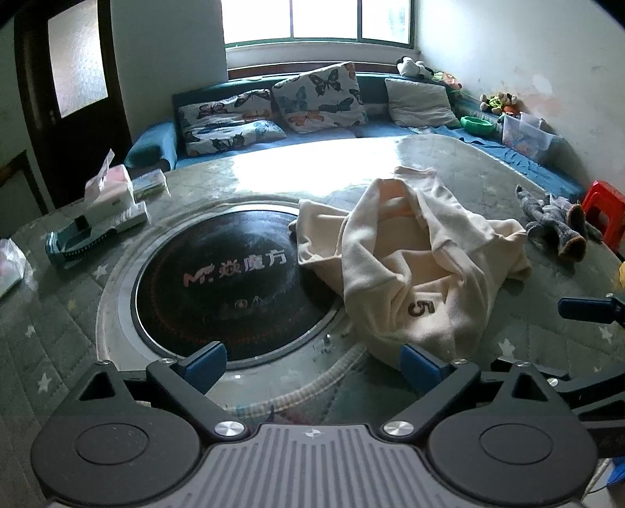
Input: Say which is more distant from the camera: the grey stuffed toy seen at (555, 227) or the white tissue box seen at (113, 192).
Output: the white tissue box
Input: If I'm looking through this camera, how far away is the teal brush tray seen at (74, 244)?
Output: roughly 12.6 inches
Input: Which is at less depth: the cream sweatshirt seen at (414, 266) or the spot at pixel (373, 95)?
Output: the cream sweatshirt seen at (414, 266)
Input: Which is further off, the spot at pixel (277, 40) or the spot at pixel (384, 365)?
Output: the spot at pixel (277, 40)
